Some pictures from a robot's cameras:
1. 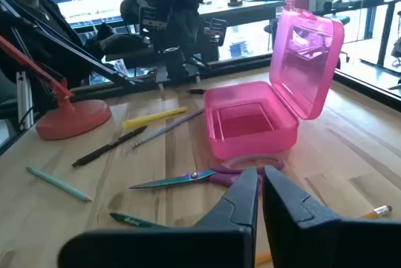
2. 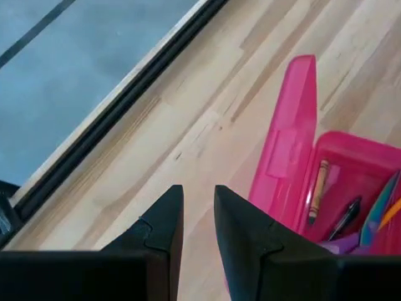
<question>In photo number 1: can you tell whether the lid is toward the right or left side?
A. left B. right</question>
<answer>B</answer>
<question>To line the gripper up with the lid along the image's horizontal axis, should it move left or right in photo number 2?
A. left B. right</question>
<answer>B</answer>
